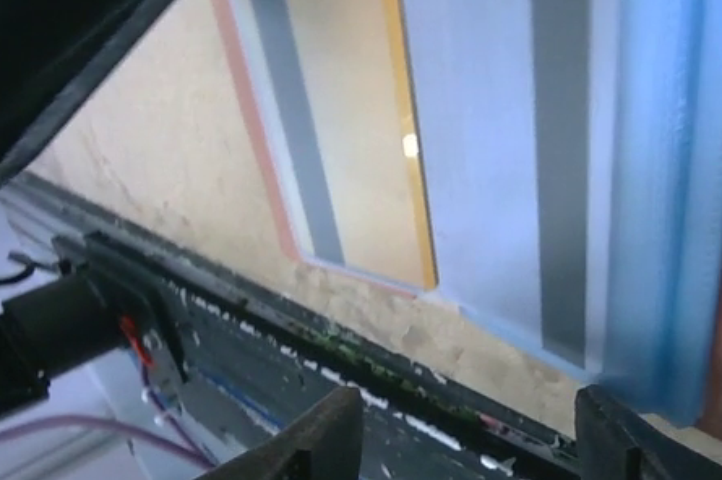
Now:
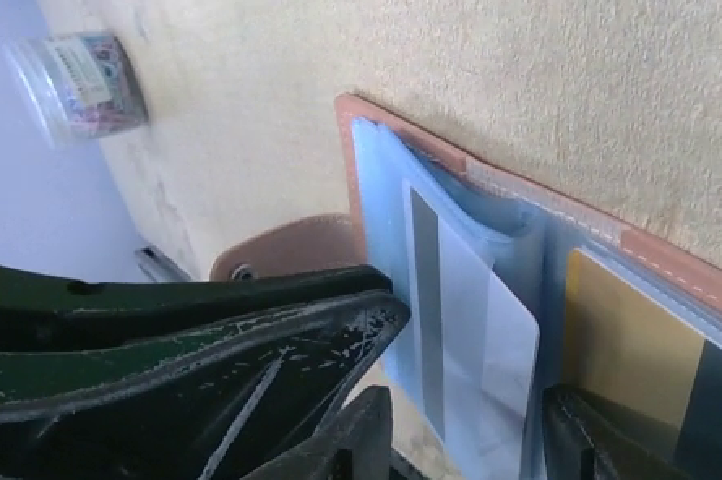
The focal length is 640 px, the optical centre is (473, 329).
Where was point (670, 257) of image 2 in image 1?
out of view
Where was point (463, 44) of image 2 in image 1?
out of view
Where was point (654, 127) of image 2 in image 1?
out of view
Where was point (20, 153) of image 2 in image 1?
out of view
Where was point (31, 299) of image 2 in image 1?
out of view
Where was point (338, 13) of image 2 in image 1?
out of view
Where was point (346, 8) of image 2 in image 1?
out of view
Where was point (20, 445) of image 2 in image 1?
out of view
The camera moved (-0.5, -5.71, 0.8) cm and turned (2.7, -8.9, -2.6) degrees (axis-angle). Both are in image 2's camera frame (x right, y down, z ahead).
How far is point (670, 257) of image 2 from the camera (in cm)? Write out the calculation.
Same point in image 1: out of view, so can't triangulate
Depth ≈ 10.9 cm
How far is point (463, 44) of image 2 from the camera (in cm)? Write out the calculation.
Same point in image 1: out of view, so can't triangulate
Depth ≈ 13.1 cm
